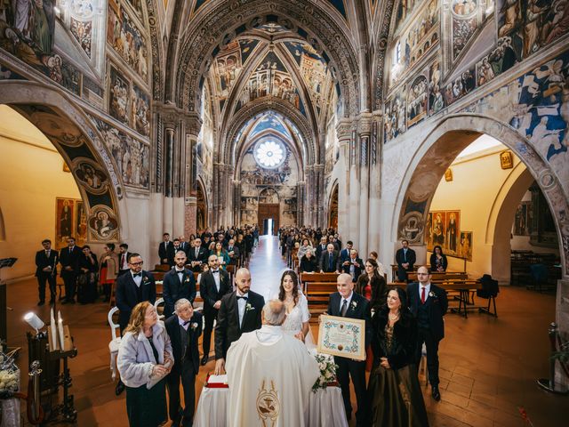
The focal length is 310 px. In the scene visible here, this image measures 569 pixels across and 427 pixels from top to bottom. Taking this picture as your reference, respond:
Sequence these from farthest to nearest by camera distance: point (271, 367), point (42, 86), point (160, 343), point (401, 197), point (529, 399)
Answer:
point (401, 197)
point (42, 86)
point (529, 399)
point (160, 343)
point (271, 367)

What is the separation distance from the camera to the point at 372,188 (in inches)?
471

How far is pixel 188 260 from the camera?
374 inches

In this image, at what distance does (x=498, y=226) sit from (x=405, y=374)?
11038 mm

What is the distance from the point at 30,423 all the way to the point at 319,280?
6321 millimetres

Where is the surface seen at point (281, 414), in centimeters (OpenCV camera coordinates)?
(-2, 154, 235)

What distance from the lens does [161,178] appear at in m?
11.7

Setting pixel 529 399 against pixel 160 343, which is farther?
pixel 529 399

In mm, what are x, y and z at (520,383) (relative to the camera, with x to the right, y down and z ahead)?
(3355, 2420, 4375)

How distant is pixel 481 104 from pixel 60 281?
1153 cm

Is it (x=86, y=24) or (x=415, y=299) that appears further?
(x=86, y=24)

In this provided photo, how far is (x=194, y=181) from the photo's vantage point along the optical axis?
45.5ft

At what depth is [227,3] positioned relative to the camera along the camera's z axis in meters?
12.8

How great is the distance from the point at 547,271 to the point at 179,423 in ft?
40.0

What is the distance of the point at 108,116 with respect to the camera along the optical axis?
8180 millimetres

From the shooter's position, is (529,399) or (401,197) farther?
(401,197)

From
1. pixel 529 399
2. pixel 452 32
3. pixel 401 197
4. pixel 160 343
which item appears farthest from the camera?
pixel 401 197

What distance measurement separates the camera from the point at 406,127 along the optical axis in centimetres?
966

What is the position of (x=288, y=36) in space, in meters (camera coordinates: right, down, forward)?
(0.25, -11.08, 19.33)

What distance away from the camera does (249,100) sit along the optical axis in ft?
86.3

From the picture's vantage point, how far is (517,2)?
203 inches

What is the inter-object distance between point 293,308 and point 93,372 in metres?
3.20

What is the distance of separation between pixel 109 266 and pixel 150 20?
338 inches
